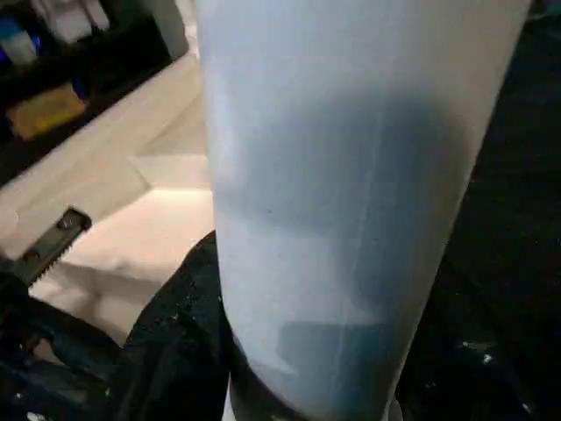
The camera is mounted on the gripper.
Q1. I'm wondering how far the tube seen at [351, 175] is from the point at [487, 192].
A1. 271 millimeters.

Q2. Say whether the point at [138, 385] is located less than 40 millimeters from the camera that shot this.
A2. Nope.

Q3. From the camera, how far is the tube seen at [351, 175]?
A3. 46 millimeters.

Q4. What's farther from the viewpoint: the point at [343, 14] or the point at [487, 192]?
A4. The point at [487, 192].

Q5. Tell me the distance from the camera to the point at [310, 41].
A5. 39 millimeters.

